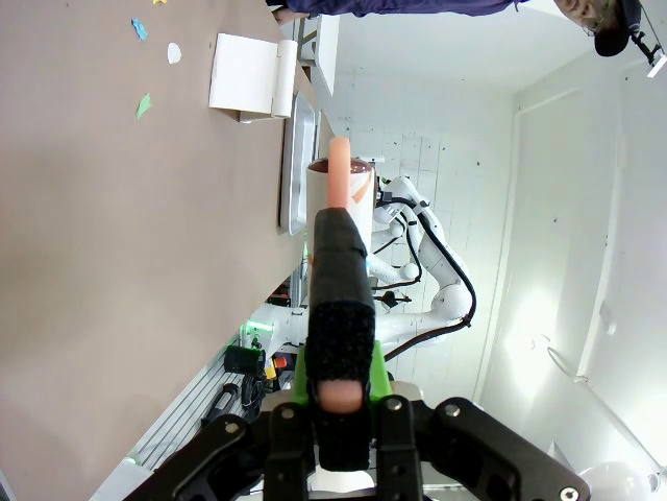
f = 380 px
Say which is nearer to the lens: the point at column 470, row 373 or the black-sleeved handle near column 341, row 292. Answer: black-sleeved handle near column 341, row 292
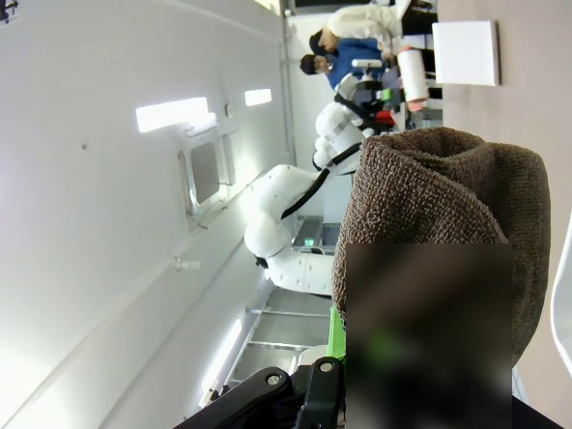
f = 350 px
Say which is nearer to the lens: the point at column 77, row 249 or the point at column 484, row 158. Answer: point at column 484, row 158
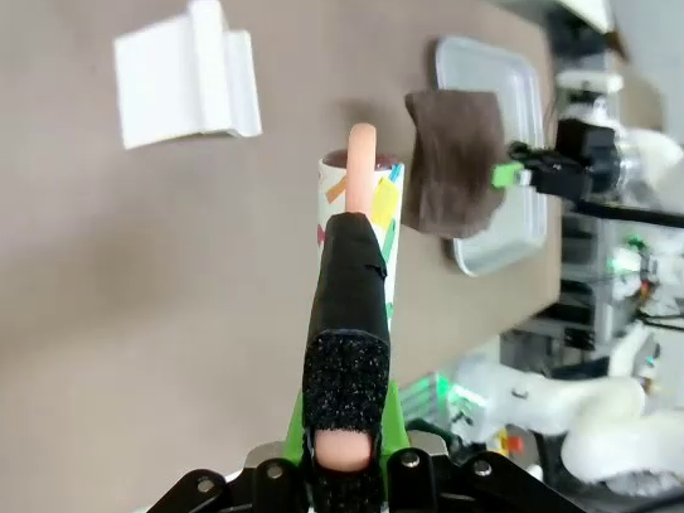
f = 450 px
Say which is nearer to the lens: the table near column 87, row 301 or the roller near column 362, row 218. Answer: roller
